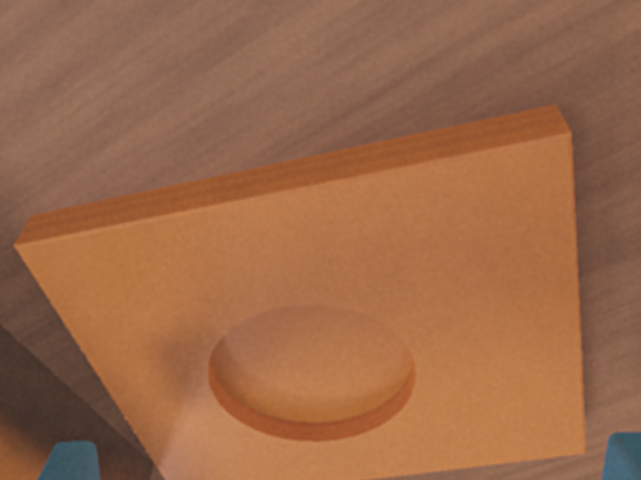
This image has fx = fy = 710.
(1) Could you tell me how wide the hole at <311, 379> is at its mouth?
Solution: 0.036 metres
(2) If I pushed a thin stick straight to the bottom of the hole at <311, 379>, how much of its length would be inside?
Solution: 0.004 metres
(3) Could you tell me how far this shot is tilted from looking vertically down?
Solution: 40 deg
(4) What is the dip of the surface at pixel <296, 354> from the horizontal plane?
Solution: 0 deg
